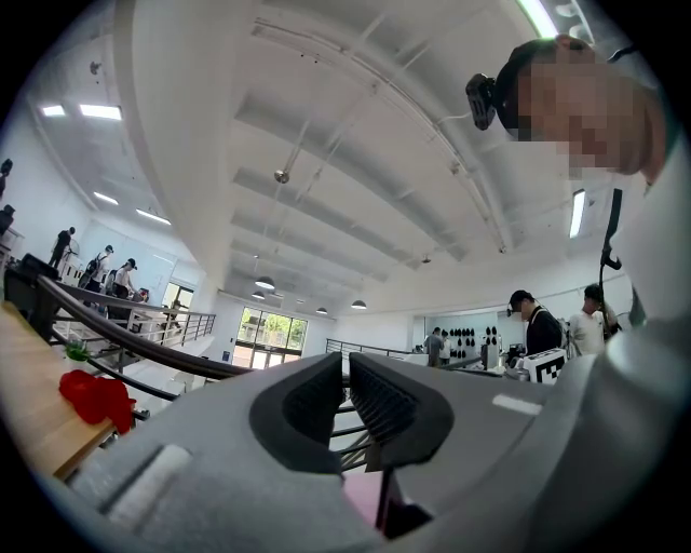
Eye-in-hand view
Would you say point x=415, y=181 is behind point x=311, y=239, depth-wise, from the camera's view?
No.
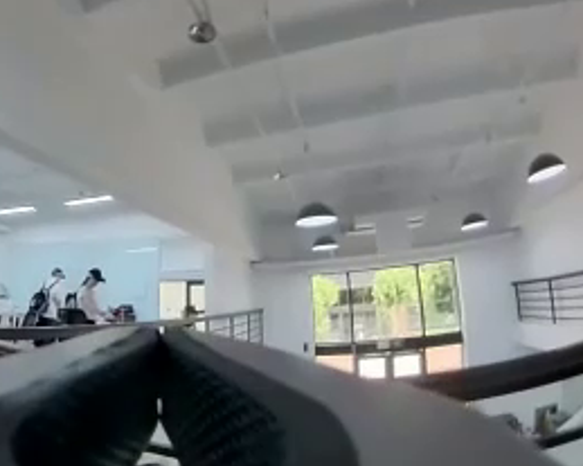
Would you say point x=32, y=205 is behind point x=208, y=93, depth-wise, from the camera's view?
Yes.
